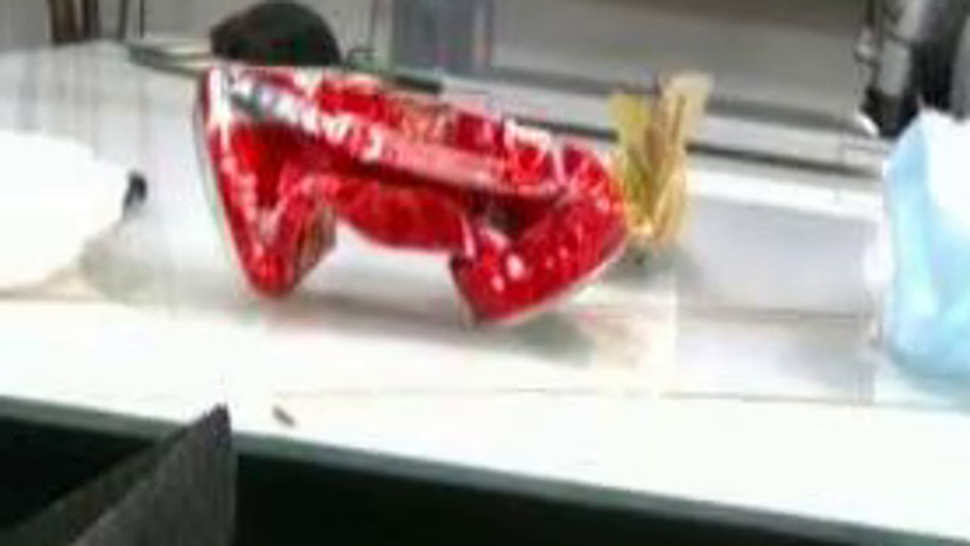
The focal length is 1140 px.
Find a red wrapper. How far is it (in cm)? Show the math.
Location: (400, 187)
Edges: (212, 172), (628, 226)
Size in the image = √((628 − 212)² + (226 − 172)²) = 419 px
True size ≈ 12.0 cm
Distance = focal length × true size / size in the image = 1140 × 12.0 / 419 = 32.6 cm
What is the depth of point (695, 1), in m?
2.522
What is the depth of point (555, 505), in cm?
26.4
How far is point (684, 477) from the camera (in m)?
0.267
